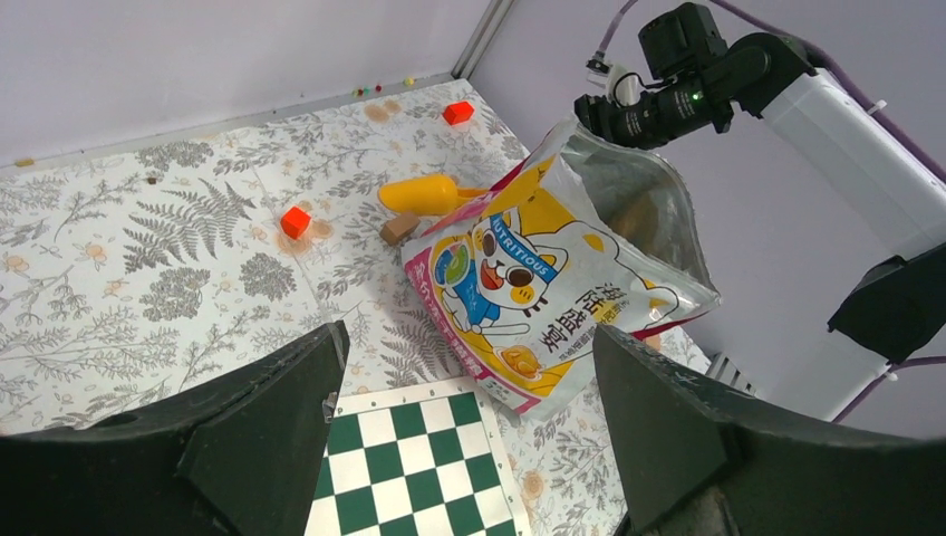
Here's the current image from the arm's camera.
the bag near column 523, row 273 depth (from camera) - 45.6 centimetres
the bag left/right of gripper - right
